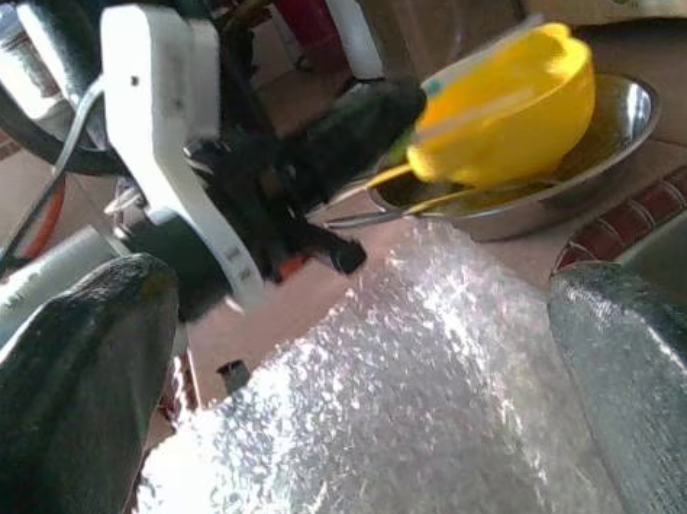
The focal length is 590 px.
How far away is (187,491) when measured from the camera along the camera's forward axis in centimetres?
22.9

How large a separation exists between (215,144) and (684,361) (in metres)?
0.190

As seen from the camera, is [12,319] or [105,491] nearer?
[105,491]

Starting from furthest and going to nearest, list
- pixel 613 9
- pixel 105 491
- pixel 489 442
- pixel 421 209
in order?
pixel 613 9
pixel 421 209
pixel 489 442
pixel 105 491

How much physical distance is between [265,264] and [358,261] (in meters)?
0.037

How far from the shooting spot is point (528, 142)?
0.292 m

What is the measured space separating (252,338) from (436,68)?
308mm

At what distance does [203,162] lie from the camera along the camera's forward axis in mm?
220

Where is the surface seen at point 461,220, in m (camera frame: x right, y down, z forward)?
(0.059, -0.018, 0.292)

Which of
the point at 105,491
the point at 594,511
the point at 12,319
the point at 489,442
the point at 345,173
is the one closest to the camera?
the point at 105,491

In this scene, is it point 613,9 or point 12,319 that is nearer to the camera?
point 12,319

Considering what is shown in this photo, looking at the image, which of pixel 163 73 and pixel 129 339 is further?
pixel 163 73

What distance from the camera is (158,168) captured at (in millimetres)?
208

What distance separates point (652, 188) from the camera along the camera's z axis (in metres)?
0.293

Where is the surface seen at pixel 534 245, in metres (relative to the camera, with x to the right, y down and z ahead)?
(0.096, -0.006, 0.294)

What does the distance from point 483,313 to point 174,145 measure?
127 mm

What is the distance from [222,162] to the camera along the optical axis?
0.731ft

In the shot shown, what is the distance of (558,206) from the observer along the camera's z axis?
0.284 m

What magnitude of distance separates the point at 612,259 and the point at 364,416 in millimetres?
151

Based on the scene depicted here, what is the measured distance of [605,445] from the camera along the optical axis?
0.084 meters

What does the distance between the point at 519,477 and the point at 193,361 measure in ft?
0.763

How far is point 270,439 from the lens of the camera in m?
0.228

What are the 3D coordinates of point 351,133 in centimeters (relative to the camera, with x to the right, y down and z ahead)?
(0.3, -5.4, 25.2)
